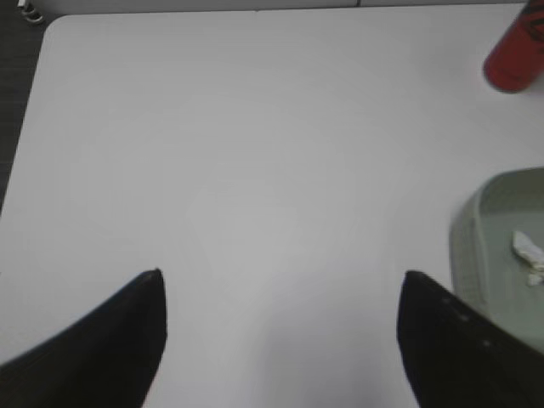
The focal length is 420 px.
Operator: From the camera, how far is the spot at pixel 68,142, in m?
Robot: 0.499 meters.
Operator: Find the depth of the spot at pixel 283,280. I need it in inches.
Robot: 16.6 inches.
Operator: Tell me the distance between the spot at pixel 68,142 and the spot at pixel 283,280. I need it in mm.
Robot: 303 millimeters.
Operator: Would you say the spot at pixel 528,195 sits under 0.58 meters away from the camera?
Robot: Yes.
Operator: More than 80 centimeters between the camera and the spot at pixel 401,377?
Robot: No.
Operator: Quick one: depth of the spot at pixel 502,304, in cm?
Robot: 39.4 centimeters.
